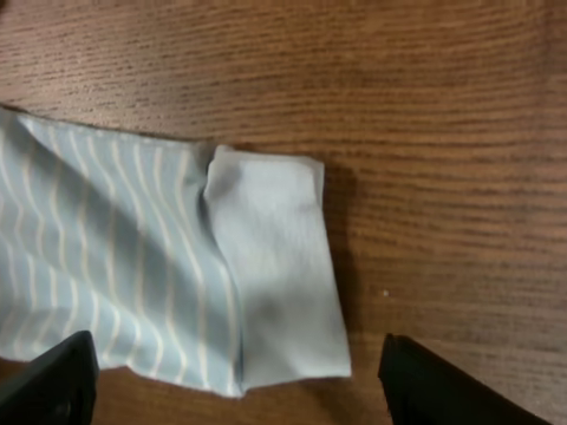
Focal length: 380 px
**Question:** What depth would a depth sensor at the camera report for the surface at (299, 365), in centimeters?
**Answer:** approximately 12.6 cm

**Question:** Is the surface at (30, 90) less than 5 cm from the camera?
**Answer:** nope

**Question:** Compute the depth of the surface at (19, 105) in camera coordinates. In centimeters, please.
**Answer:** approximately 13.5 cm

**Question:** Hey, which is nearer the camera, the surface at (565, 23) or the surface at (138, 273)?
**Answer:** the surface at (565, 23)

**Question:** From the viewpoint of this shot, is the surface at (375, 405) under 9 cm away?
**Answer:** nope

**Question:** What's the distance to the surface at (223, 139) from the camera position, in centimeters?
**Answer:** approximately 12.0 cm

